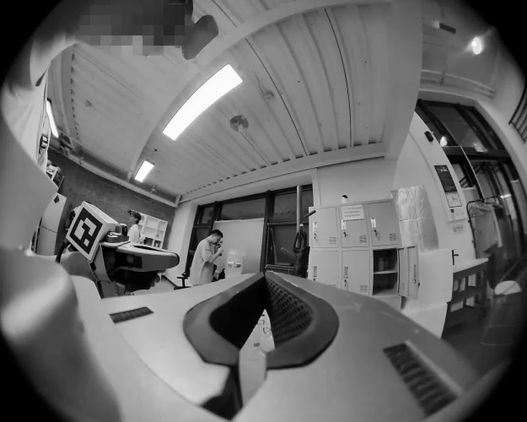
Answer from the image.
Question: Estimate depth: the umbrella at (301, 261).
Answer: 0.55 m

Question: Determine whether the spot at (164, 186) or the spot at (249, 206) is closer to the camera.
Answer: the spot at (249, 206)

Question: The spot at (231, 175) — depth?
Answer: 2.85 m

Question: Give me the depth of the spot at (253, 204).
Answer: 2.96 m

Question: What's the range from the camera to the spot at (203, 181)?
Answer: 3.18 m

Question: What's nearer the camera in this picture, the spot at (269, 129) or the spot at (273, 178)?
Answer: the spot at (269, 129)

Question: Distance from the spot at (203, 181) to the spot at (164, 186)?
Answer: 1.61 m

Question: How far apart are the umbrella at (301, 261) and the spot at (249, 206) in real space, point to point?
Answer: 2.50 m

